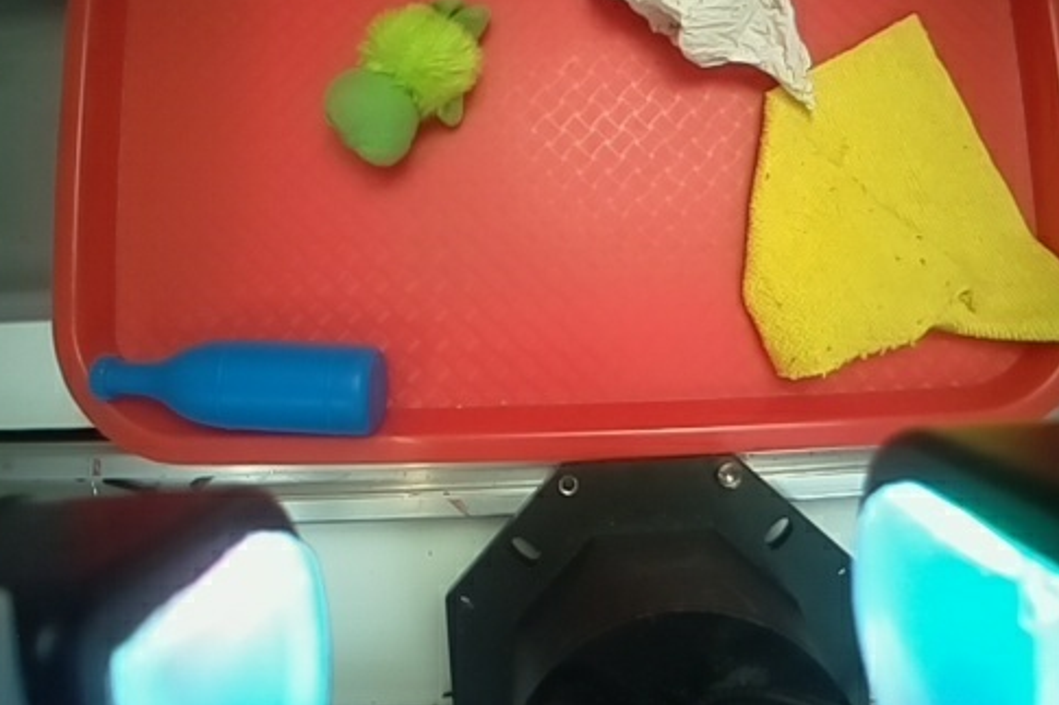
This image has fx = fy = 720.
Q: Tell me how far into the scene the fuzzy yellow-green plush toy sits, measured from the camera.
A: ~270 mm
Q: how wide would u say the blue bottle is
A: ~33 mm
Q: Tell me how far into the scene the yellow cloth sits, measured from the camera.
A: ~283 mm
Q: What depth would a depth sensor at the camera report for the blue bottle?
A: ~256 mm
